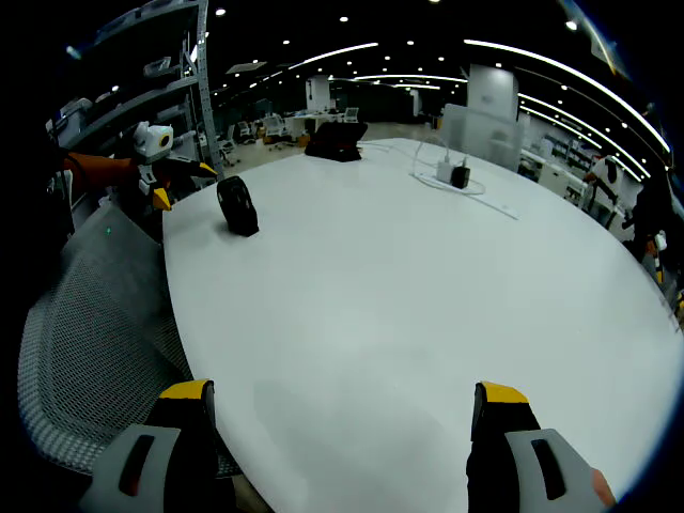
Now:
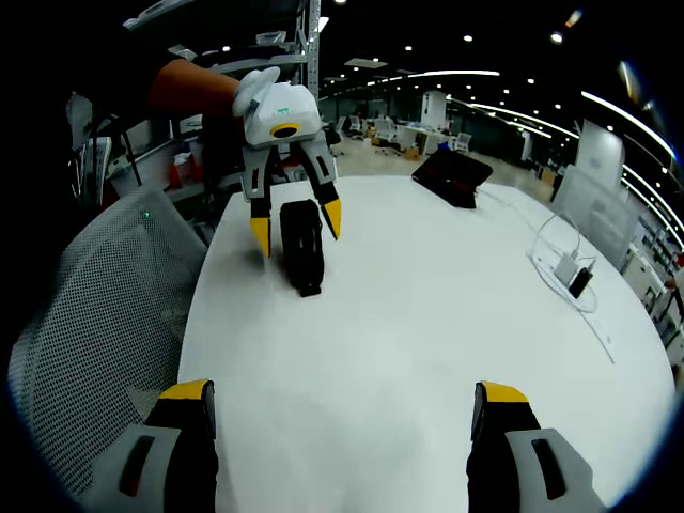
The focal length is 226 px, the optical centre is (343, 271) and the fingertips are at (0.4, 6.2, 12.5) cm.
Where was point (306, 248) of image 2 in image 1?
[242, 202]
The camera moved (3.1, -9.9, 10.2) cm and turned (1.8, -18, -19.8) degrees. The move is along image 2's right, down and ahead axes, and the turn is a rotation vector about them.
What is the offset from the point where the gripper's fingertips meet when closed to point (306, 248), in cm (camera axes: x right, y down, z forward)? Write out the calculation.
Match in image 1: (242, 202)
Lens distortion: too large to triangulate
Estimated depth ≈ 24.2 cm
Right of the camera = (x - centre x) · depth / focal length = (306 - 343) · 24.2 / 226 = -4.0 cm
Down from the camera = (y - centre y) · depth / focal length = (248 - 271) · 24.2 / 226 = -2.5 cm
From the fingertips = (right, down, depth) - fingertips = (-4.0, -2.5, 24.2) - (0.4, 6.2, 12.5) = (-4.4, -8.7, 11.7) cm
Would the fingertips close on that exact spot? no
